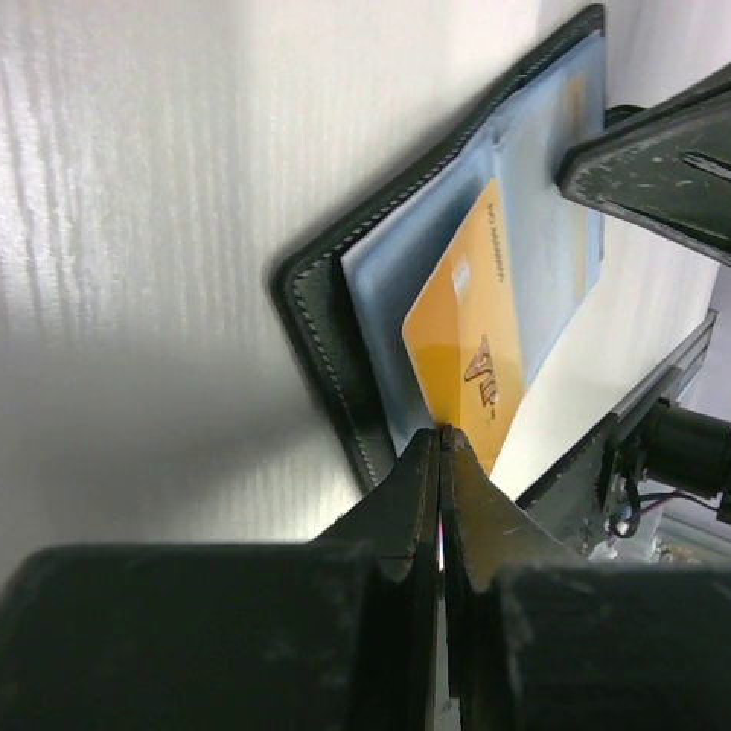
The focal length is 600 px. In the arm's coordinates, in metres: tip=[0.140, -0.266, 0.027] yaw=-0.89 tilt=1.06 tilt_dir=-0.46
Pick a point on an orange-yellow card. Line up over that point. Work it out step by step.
Orange-yellow card: pixel (462, 335)
Going straight down, the gripper lands at: (382, 421)
Offset right in the picture ≈ 0.012 m
Offset up in the picture ≈ 0.024 m
Picture right, in the arm's axes = (cos(yaw), sin(yaw)) = (cos(-0.89), sin(-0.89)) = (0.629, -0.777)
Picture up, in the arm's axes = (-sin(yaw), cos(yaw)) = (0.777, 0.629)
Move = offset right · picture right + offset up · picture up = 0.012 · (0.629, -0.777) + 0.024 · (0.777, 0.629) = (0.026, 0.006) m
Goal = tip + move = (0.140, -0.266) + (0.026, 0.006) = (0.166, -0.260) m
Length of the move = √(0.026² + 0.006²) = 0.027 m
Lined up already (within 0.02 m)? 0.027 ≥ 0.02, so no
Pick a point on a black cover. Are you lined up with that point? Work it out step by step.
Black cover: pixel (309, 288)
Going straight down, the gripper lands at: (382, 421)
Offset right in the picture ≈ -0.026 m
Offset up in the picture ≈ 0.047 m
Picture right, in the arm's axes = (cos(yaw), sin(yaw)) = (cos(-0.89), sin(-0.89)) = (0.629, -0.777)
Picture up, in the arm's axes = (-sin(yaw), cos(yaw)) = (0.777, 0.629)
Move = offset right · picture right + offset up · picture up = -0.026 · (0.629, -0.777) + 0.047 · (0.777, 0.629) = (0.020, 0.050) m
Goal = tip + move = (0.140, -0.266) + (0.020, 0.050) = (0.160, -0.216) m
Length of the move = √(0.020² + 0.050²) = 0.054 m
Lined up (within 0.02 m)? 0.054 ≥ 0.02, so no
